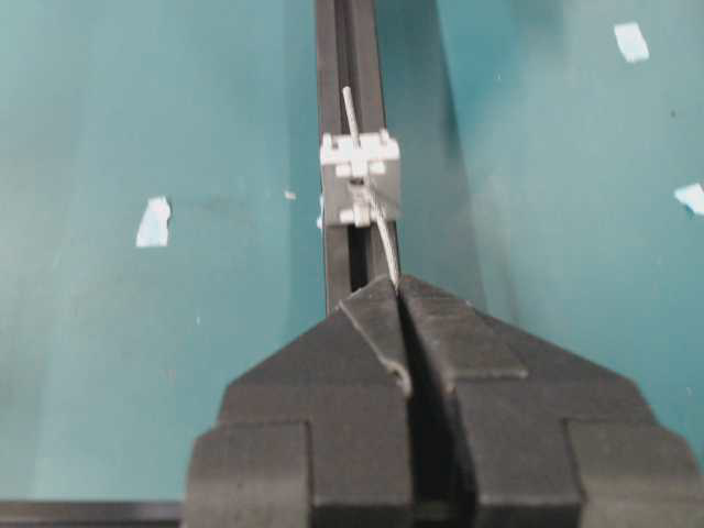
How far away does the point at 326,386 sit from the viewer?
0.086 metres

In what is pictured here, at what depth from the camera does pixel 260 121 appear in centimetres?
26.0

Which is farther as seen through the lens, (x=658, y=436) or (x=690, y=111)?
(x=690, y=111)

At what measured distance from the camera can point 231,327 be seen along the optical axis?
0.220 m

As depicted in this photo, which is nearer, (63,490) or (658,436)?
(658,436)

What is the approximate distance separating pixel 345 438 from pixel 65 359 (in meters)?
0.164

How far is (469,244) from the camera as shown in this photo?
23.1 cm

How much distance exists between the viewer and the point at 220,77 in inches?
10.71

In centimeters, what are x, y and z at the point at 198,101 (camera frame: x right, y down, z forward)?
(-5.6, -6.4, 26.7)

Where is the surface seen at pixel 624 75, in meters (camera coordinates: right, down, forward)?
(0.102, -0.073, 0.263)

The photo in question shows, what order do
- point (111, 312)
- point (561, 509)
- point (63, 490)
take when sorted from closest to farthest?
point (561, 509) → point (63, 490) → point (111, 312)

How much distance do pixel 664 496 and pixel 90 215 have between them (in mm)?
214

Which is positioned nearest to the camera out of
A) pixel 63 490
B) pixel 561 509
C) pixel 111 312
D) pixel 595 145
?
pixel 561 509

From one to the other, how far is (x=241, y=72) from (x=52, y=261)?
0.328 ft

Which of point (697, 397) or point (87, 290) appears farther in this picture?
point (87, 290)

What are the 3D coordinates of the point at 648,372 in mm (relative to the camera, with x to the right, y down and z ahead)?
(87, 28, 206)

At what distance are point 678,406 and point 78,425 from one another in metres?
0.171

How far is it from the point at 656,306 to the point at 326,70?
12.4 centimetres

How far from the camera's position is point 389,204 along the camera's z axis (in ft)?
0.608

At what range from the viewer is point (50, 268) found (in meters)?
0.234

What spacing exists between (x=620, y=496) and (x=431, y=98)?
211mm

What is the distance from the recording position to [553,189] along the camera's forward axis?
240mm

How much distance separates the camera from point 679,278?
0.221 meters
